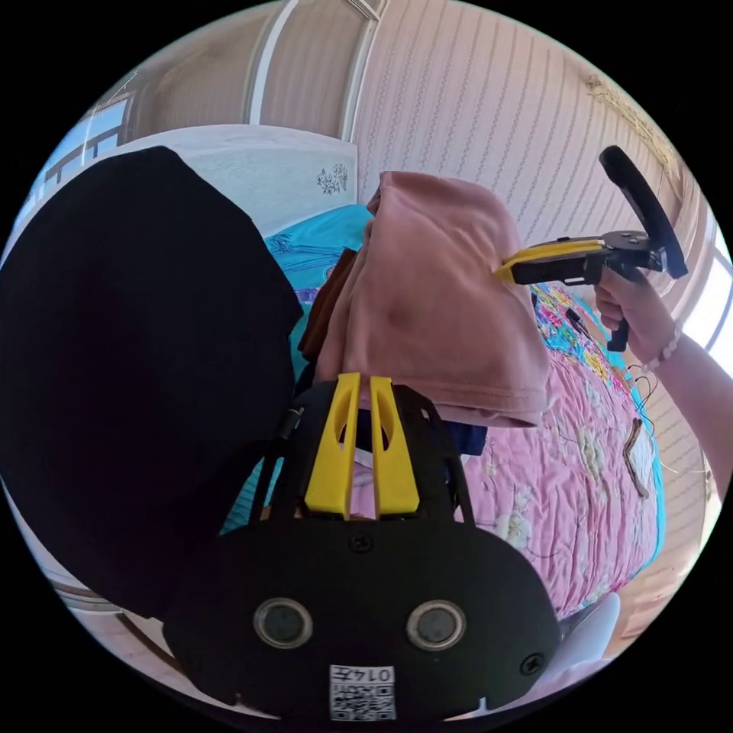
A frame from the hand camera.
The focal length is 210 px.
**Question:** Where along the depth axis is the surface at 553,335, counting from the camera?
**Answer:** 75.9 centimetres, roughly.

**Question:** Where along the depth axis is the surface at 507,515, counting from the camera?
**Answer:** 28.6 centimetres, roughly.

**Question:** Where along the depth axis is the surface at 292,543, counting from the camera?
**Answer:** 4.4 centimetres, roughly.

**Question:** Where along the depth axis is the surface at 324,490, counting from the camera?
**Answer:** 6.4 centimetres, roughly.

